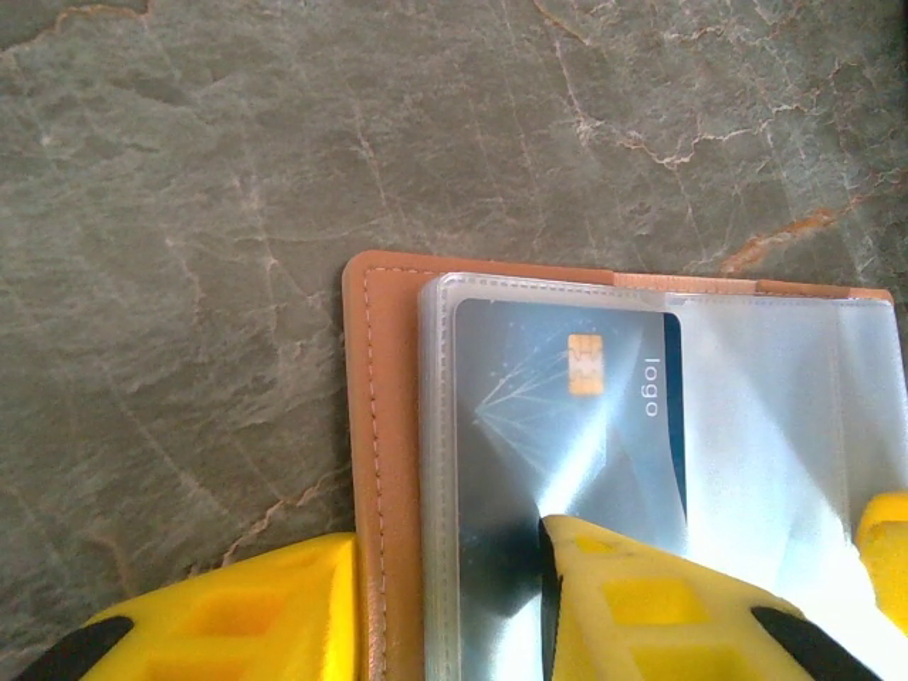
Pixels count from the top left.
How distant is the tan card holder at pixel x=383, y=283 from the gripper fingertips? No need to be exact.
around 0.05 m
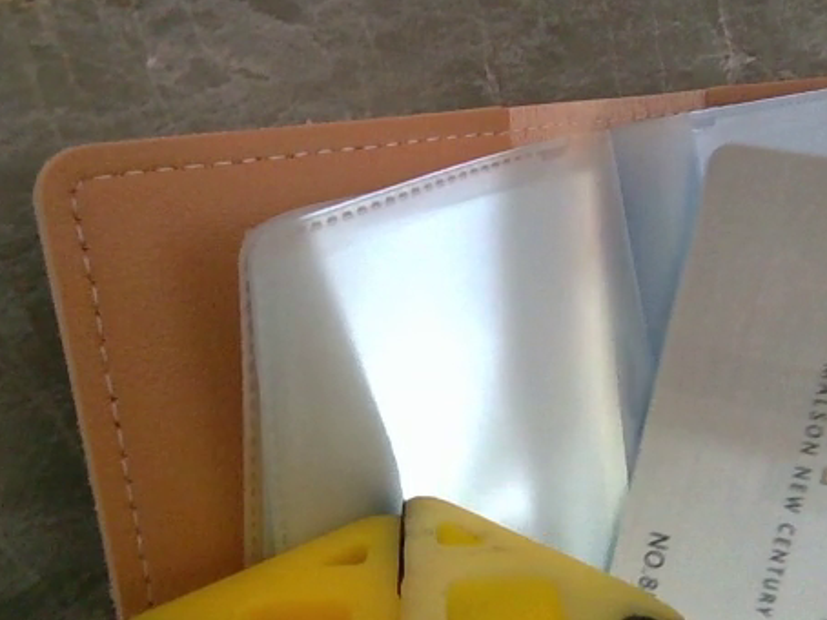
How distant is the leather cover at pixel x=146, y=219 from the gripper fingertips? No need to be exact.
around 0.05 m
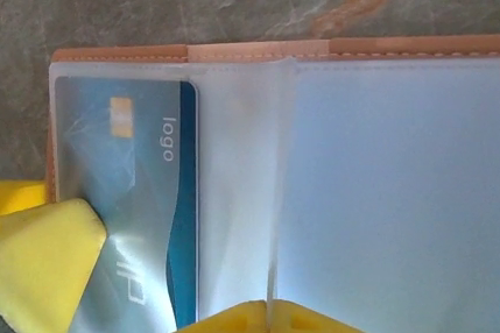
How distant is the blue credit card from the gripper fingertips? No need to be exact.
around 0.07 m
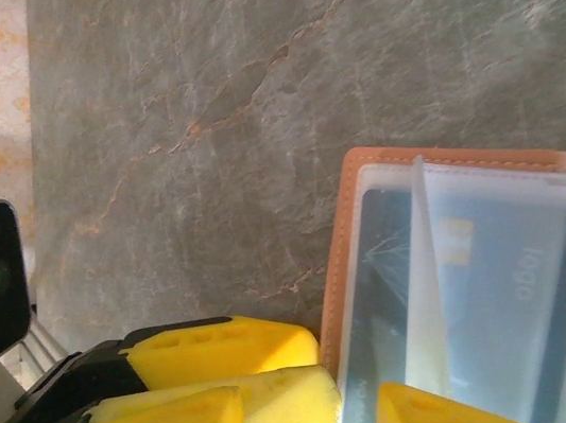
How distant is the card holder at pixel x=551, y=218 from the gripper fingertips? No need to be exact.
around 0.06 m
